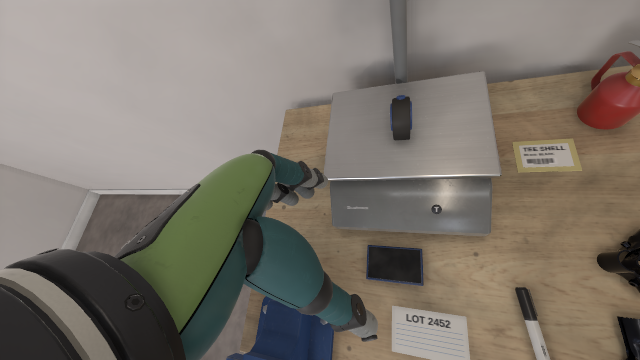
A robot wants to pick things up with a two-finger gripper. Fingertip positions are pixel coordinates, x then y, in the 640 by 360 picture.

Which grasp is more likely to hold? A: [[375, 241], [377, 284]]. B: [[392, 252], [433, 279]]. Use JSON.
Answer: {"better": "A", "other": "finger_hits_object"}

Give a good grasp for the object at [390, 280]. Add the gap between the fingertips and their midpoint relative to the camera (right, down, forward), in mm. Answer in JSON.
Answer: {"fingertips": [[410, 243], [413, 289]], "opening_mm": 88, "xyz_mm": [185, 172, 492]}

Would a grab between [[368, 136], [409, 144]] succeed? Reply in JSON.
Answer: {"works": false, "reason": "misses"}

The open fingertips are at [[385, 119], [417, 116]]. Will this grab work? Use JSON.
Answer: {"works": true}

